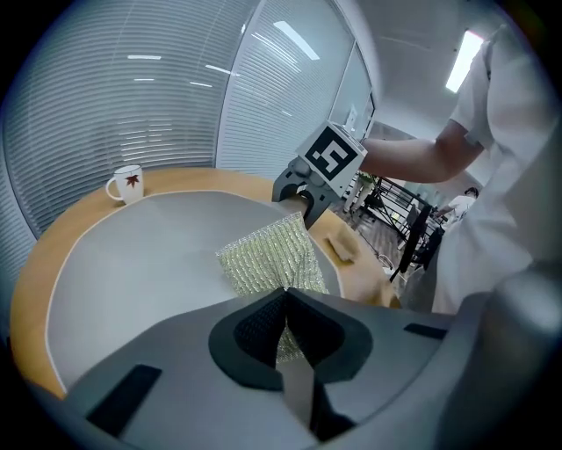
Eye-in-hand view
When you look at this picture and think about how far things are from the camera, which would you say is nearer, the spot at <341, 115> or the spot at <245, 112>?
The spot at <245, 112>.
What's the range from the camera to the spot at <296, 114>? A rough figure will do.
90 cm.
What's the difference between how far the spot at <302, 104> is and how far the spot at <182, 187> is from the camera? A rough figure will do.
48 cm.
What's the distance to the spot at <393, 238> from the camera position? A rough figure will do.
218 cm.
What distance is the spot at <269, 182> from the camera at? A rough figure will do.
63 cm.
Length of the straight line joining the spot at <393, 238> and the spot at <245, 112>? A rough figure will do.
301 cm.
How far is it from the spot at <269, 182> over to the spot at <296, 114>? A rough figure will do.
76 cm.
